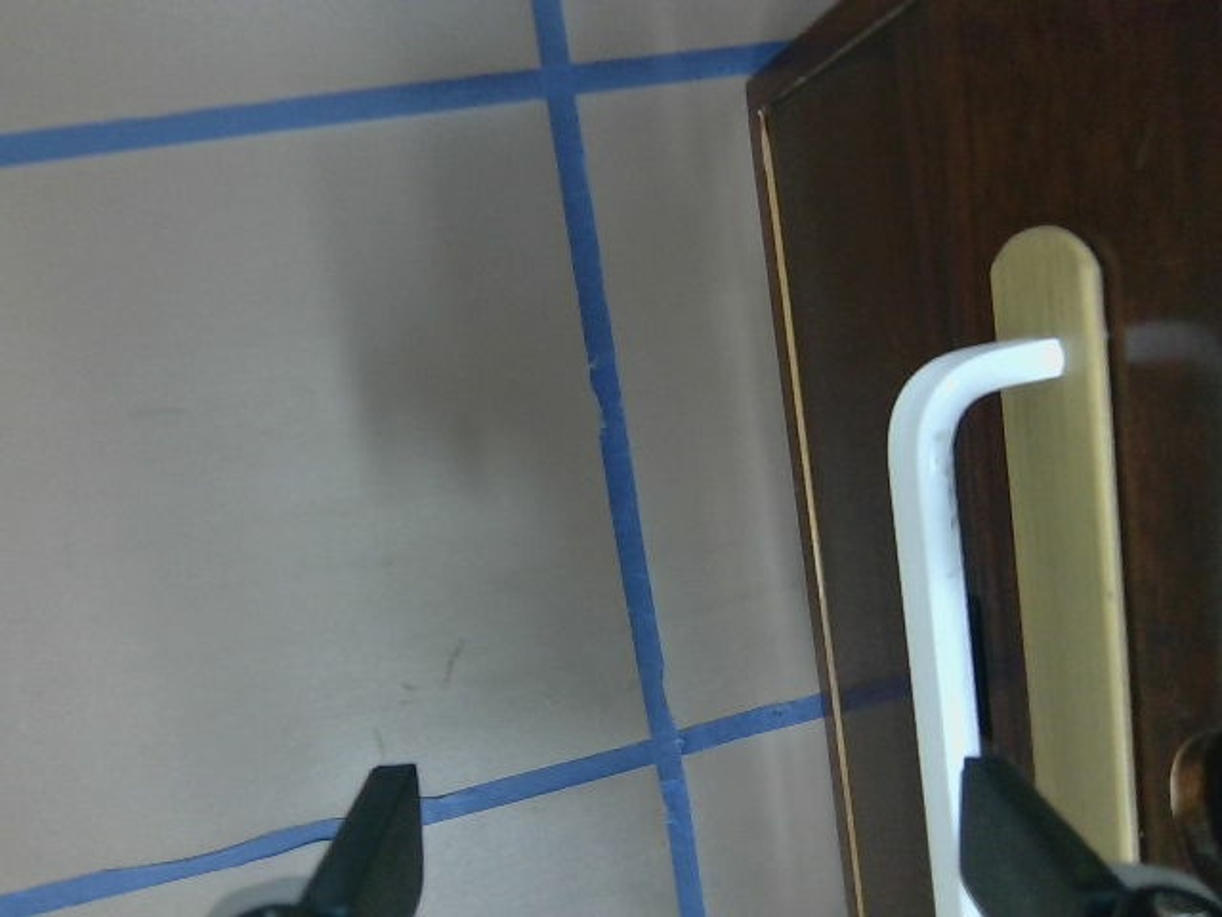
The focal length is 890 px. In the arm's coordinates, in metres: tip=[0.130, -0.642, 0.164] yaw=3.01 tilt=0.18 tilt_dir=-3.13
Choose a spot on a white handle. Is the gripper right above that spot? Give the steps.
White handle: pixel (930, 405)
Spot straight below the gripper: (574, 583)
Gap right in the picture ~ 0.050 m
Gap up in the picture ~ 0.066 m
Picture right, in the arm's axes = (cos(yaw), sin(yaw)) = (cos(3.01), sin(3.01)) = (-0.991, 0.131)
Picture up, in the arm's axes = (-sin(yaw), cos(yaw)) = (-0.131, -0.991)
Move = gap right * picture right + gap up * picture up = 0.050 * (-0.991, 0.131) + 0.066 * (-0.131, -0.991) = (-0.058, -0.059) m
Target = tip + move = (0.130, -0.642) + (-0.058, -0.059) = (0.072, -0.701) m
Distance to move = sqrt((-0.058)**2 + (-0.059)**2) = 0.083 m
Lined up (within 0.02 m)? 0.083 >= 0.02, so no
